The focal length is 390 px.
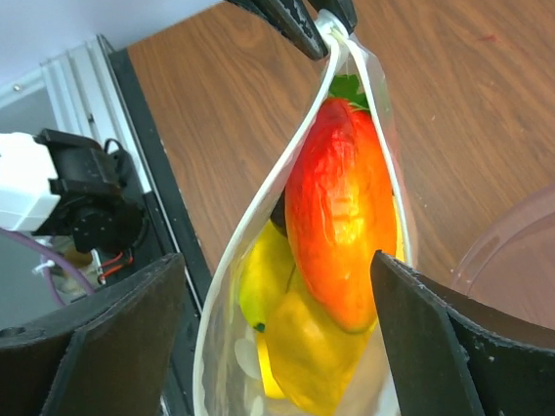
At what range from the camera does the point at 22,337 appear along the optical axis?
2.65 inches

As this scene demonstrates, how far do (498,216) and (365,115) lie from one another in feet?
0.932

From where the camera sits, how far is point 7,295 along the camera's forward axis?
44.3 cm

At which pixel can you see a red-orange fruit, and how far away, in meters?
(341, 208), 0.166 meters

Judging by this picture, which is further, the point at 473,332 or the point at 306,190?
the point at 306,190

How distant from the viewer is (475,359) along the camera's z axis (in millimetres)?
70

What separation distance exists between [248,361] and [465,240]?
0.268 m

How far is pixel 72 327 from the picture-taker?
0.246ft

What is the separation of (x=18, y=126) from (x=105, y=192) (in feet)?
0.992

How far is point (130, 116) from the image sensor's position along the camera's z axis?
1.663ft

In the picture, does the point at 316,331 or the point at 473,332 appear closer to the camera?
the point at 473,332

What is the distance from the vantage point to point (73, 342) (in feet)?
0.229

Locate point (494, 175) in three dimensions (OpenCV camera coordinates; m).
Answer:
(0.228, -0.034, 0.398)

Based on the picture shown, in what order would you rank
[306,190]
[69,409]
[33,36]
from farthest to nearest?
[33,36] → [306,190] → [69,409]

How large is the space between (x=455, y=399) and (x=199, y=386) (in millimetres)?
135

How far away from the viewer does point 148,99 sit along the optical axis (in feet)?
1.659

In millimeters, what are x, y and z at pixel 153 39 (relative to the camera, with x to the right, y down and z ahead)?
(-172, -235, 537)

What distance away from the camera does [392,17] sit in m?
0.483
